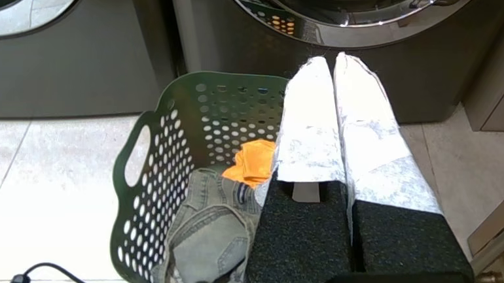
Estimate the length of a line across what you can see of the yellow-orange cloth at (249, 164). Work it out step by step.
Actual size ≈ 9.6 cm
Edge pixels: (243, 183), (260, 138)
Size in the image = sqrt((260 - 243)^2 + (183 - 138)^2) = 48 px
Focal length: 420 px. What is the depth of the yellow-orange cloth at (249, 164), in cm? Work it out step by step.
Distance from the camera = focal length * actual size / size in the image = 420 * 9.6 / 48 = 84.0 cm
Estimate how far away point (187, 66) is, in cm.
95.2
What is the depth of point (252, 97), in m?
0.829
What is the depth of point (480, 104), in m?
1.059
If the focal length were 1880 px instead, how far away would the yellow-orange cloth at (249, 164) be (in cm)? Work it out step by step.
Distance from the camera = focal length * actual size / size in the image = 1880 * 9.6 / 48 = 376.0 cm
